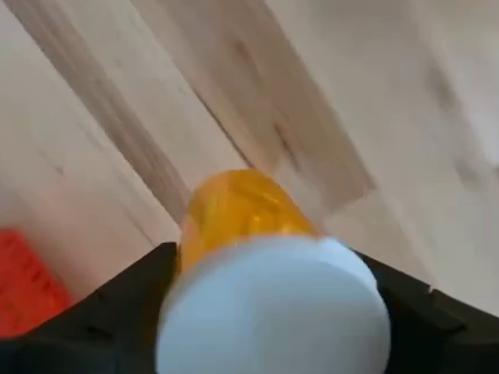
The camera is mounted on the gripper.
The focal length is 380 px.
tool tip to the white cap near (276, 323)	0.04 metres.
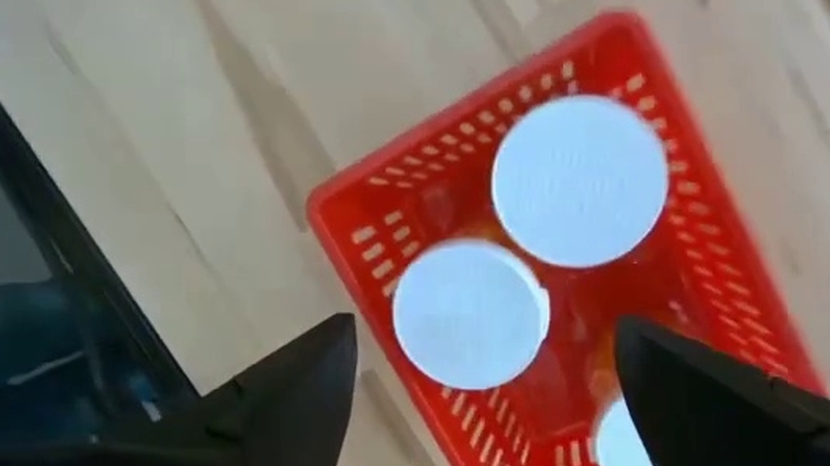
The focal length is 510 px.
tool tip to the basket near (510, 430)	0.12 metres.
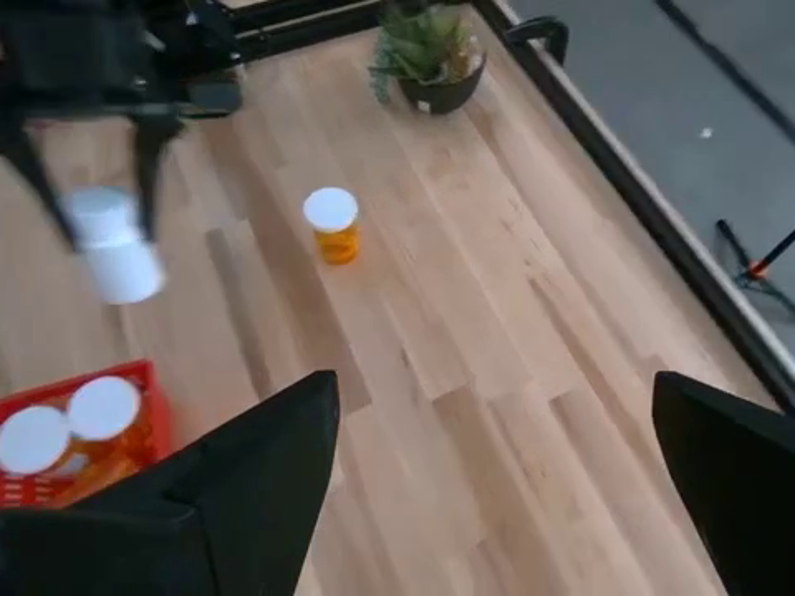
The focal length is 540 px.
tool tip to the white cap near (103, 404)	0.33 metres.
